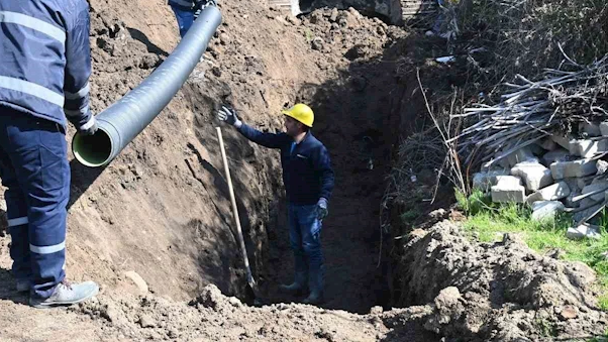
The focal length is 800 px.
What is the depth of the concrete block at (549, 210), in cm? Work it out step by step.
Edge pixels: (531, 208), (564, 207)
Actual size ≈ 25.3 cm
Apparent size = √((564 − 531)² + (208 − 207)²) = 33 px
Depth = focal length × actual size / apparent size = 800 × 25.3 / 33 = 613.3 cm
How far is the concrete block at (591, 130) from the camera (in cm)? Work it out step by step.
Edge pixels: (579, 129), (607, 129)
Actual size ≈ 22.2 cm
Apparent size = 607 − 579 = 28 px
Depth = focal length × actual size / apparent size = 800 × 22.2 / 28 = 634.3 cm
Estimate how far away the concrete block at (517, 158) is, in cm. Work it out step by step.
Edge pixels: (496, 163), (533, 152)
Actual size ≈ 32.7 cm
Apparent size = √((533 − 496)² + (163 − 152)²) = 39 px
Depth = focal length × actual size / apparent size = 800 × 32.7 / 39 = 670.8 cm
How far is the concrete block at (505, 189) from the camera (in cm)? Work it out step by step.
Edge pixels: (490, 189), (525, 189)
Actual size ≈ 27.9 cm
Apparent size = 525 − 490 = 35 px
Depth = focal length × actual size / apparent size = 800 × 27.9 / 35 = 637.7 cm
